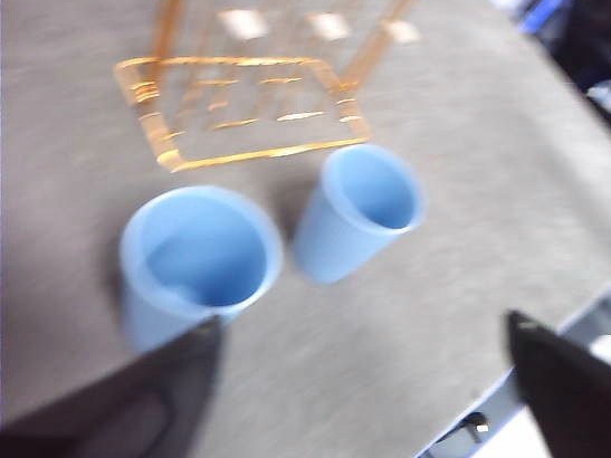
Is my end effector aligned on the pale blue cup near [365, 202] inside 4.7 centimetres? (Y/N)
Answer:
N.
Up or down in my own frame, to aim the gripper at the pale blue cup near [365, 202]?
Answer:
Down.
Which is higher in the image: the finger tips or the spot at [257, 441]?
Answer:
The finger tips.
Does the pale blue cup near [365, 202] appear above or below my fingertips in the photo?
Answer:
Above.
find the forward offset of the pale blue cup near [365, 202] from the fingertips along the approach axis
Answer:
Approx. 30.4 centimetres.
